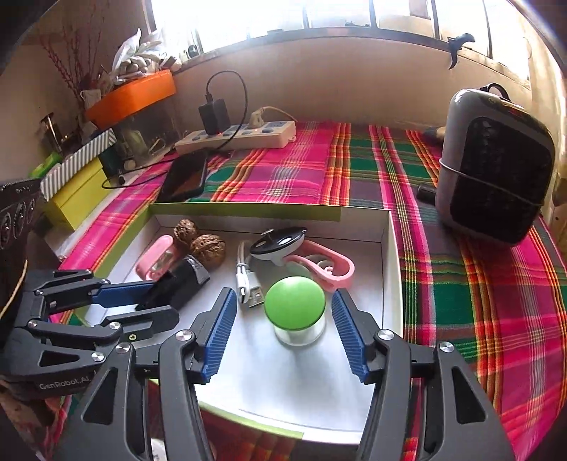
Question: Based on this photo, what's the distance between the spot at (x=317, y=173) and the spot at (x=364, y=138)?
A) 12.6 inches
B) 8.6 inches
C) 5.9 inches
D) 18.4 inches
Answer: C

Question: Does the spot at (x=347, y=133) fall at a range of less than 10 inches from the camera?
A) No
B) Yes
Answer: A

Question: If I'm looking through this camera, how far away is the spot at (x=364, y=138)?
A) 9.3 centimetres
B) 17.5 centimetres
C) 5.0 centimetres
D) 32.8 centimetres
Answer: D

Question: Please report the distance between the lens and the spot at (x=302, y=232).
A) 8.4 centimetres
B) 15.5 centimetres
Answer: B

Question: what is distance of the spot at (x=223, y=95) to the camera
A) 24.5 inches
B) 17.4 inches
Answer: B

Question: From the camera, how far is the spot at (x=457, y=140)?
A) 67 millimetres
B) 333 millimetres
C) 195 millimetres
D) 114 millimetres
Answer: D

